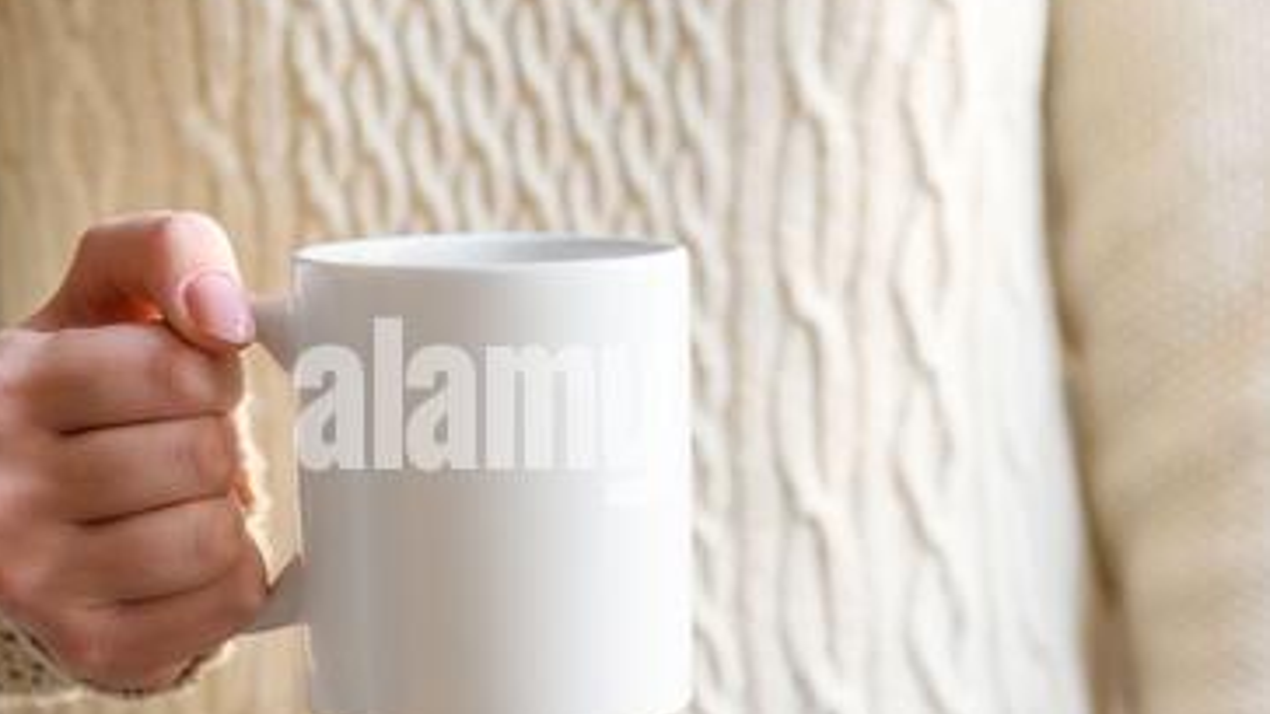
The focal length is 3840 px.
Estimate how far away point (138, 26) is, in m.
1.022
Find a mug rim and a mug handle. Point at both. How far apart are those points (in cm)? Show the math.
Mug rim: at (481, 250), depth ~ 79.4 cm
Mug handle: at (285, 355), depth ~ 76.5 cm
Difference across the image ~ 4.5 cm
Depth difference = 79.4 - 76.5 = 2.9 cm
Straight-line distance = sqrt(difference across the image**2 + depth difference**2) = sqrt(4.5**2 + 2.9**2) = 5.4 cm
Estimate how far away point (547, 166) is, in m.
1.025
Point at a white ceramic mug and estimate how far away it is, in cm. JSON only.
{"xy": [488, 481], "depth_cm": 74.8}
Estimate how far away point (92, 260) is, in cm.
78.8
